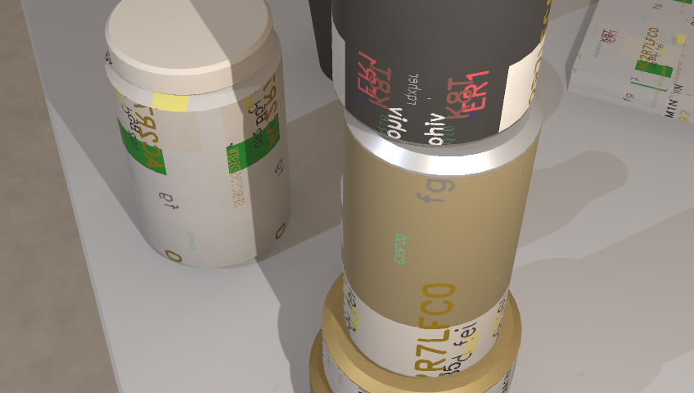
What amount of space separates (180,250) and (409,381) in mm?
168

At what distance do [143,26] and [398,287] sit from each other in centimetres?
18.2

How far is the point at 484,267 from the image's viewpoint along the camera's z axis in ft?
1.081

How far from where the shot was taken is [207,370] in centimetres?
46.2

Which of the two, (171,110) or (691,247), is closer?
(171,110)

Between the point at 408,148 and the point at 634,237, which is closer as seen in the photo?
the point at 408,148

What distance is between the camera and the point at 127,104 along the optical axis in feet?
1.412

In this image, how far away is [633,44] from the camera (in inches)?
23.85

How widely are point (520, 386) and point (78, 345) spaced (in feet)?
3.939

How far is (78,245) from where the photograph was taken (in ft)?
5.495

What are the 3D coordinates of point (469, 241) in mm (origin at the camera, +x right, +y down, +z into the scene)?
(41, 15, 315)

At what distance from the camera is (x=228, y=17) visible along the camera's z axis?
434mm

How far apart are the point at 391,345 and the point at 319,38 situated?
28.2 centimetres

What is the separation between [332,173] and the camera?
55.6 centimetres

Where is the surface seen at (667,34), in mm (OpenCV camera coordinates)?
(208, -105, 613)

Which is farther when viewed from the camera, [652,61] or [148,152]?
[652,61]

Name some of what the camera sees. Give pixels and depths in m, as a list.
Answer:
- can (431,244): 0.314 m

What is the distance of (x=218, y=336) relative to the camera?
0.476 metres
